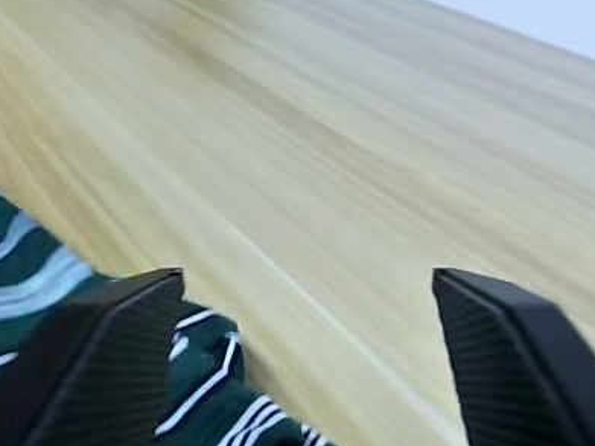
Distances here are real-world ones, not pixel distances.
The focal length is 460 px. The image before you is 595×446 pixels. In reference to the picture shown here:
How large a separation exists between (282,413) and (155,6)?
1.610 feet

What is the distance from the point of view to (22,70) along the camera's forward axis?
0.328m

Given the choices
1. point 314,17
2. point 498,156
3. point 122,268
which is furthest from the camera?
point 314,17

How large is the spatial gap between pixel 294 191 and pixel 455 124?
0.188 metres

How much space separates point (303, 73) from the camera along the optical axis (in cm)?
41.8

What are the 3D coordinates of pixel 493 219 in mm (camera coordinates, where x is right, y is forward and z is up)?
(115, 267, 2)

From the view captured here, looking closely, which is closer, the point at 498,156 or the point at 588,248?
the point at 588,248

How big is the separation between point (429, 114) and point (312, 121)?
0.113m

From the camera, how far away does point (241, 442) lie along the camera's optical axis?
0.435 ft

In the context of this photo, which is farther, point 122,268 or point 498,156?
point 498,156

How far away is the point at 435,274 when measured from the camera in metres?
0.099

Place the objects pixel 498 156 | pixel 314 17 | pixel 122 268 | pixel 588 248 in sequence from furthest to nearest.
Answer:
pixel 314 17
pixel 498 156
pixel 588 248
pixel 122 268

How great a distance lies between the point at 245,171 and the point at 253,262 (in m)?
0.079

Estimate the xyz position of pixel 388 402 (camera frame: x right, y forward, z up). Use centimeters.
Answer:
(3.2, 15.8, -6.3)

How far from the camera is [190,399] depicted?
140mm

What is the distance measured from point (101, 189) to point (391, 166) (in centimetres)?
17.4

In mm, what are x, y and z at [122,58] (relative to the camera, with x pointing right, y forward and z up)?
(-138, 374, 129)

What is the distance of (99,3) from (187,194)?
1.130 feet

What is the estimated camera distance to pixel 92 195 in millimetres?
227

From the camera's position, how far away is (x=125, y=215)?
0.219 m

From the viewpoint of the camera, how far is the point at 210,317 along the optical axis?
0.168 metres

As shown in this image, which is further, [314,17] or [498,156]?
[314,17]

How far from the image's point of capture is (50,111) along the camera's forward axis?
287mm
